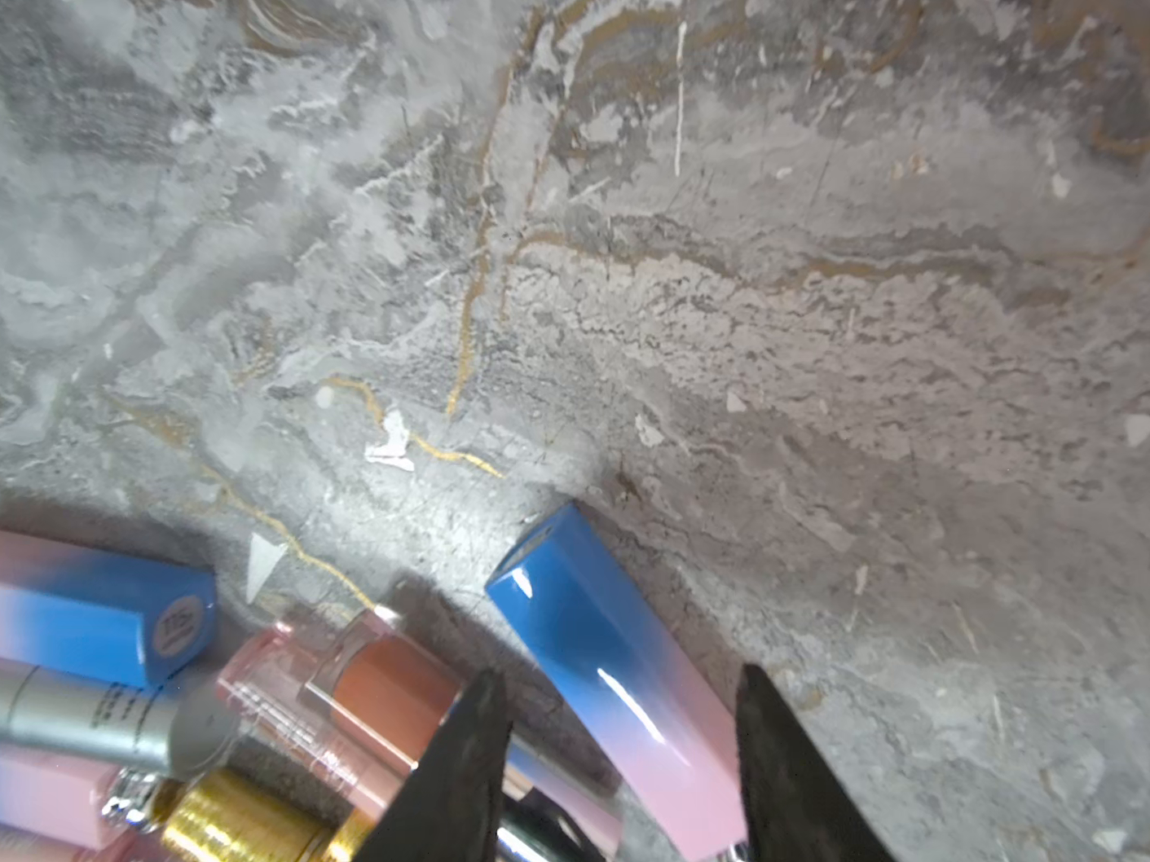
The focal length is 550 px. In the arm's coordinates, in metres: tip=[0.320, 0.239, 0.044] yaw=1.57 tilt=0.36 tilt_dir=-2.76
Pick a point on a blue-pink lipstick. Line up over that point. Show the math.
Blue-pink lipstick: at (594, 635)
Going straight down, the gripper lands at: (638, 652)
Offset right in the picture ≈ -0.009 m
Offset up in the picture ≈ 0.003 m
Picture right, in the arm's axes = (cos(yaw), sin(yaw)) = (cos(1.57), sin(1.57)) = (0.001, 1.000)
Picture up, in the arm's axes = (-sin(yaw), cos(yaw)) = (-1.000, 0.001)
Move = offset right × picture right + offset up × picture up = -0.009 × (0.001, 1.000) + 0.003 × (-1.000, 0.001) = (-0.003, -0.009) m
Target = tip + move = (0.320, 0.239) + (-0.003, -0.009) = (0.317, 0.230) m
Distance to move = √((-0.003)² + (-0.009)²) = 0.009 m
Lined up to begin with (within 0.02 m)? 0.009 < 0.02, so yes
